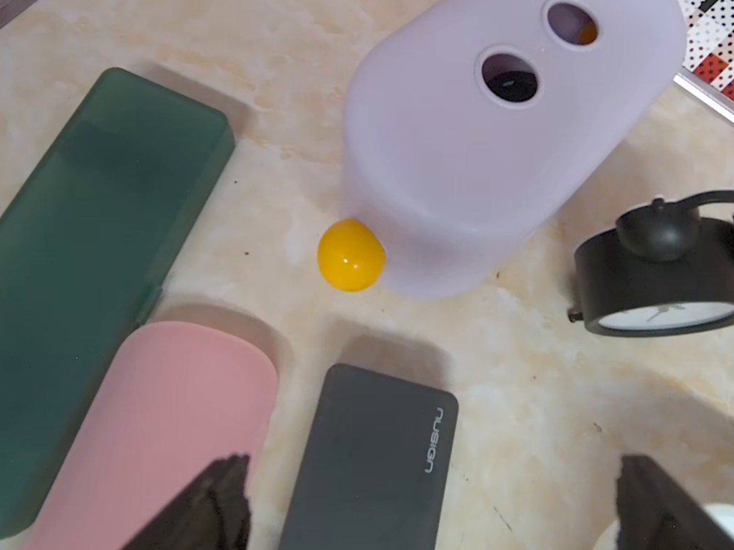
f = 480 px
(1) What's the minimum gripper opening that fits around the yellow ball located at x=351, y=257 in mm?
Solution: 30
